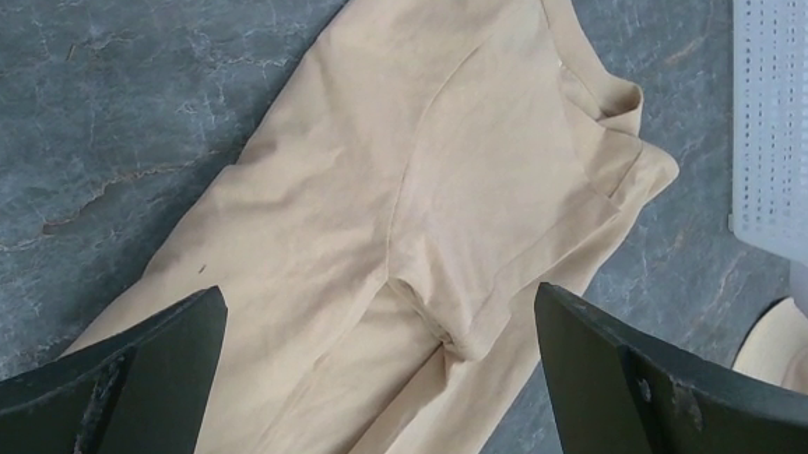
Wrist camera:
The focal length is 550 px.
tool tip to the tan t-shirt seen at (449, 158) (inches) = 8.2
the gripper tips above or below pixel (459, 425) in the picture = above
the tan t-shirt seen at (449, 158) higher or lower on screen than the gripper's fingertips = higher
